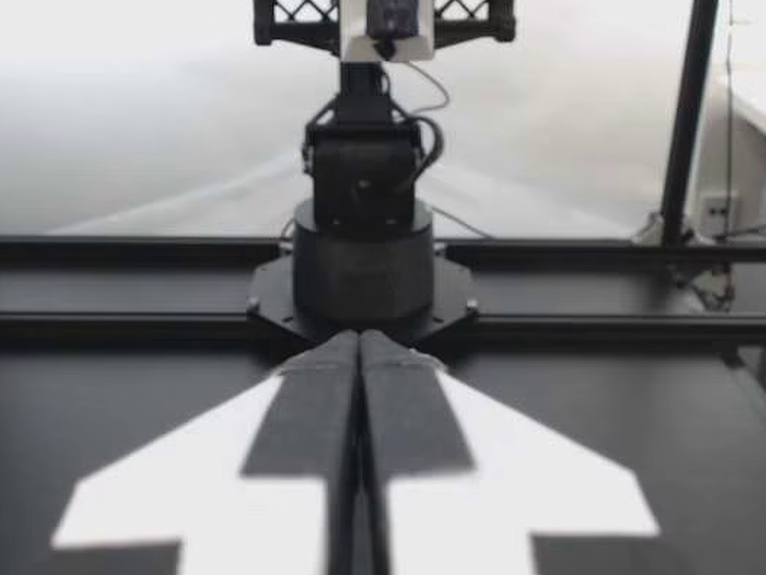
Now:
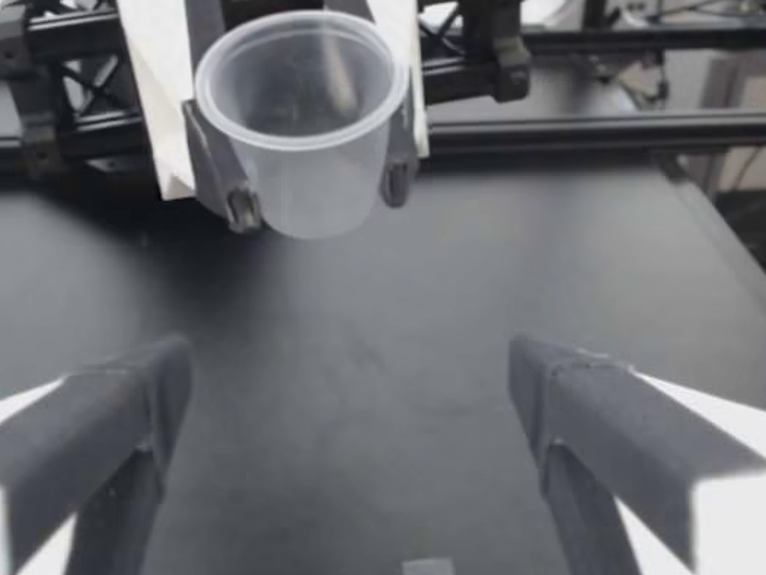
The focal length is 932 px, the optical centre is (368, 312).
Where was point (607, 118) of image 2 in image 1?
[677, 316]
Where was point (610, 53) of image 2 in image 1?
[685, 263]
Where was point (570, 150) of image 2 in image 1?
[650, 340]
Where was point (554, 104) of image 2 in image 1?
[638, 303]
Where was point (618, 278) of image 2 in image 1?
[683, 436]
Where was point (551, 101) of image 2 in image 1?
[636, 301]
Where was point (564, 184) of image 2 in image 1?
[645, 365]
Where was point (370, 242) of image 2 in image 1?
[500, 401]
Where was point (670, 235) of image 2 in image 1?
[725, 406]
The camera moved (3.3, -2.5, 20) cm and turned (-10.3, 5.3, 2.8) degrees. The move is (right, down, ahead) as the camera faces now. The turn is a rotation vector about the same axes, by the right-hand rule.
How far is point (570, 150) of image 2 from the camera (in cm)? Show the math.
Same point in image 1: (650, 340)
Lens distortion: small
Corrected for the turn = (650, 340) rotated by (10.3, -5.3, -2.8) degrees = (558, 161)
Shift in x = 558 − 570 = -12 px
Pixels from centre = 558 − 368 = 190 px
Depth = (focal length × move right − pixels from centre × move ahead) / shift = (932 × 3.3 − 190 × 20) / (-12) = (3075.6 − 3800) / (-12) = -724.4 / (-12) = 60.4 cm
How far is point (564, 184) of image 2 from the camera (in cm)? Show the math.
Same point in image 1: (645, 365)
Lens distortion: small
Corrected for the turn = (645, 365) rotated by (10.3, -5.3, -2.8) degrees = (553, 186)
Shift in x = 553 − 564 = -11 px
Pixels from centre = 553 − 368 = 185 px
Depth = (focal length × move right − pixels from centre × move ahead) / shift = (932 × 3.3 − 185 × 20) / (-11) = (3075.6 − 3700) / (-11) = -624.4 / (-11) = 56.8 cm
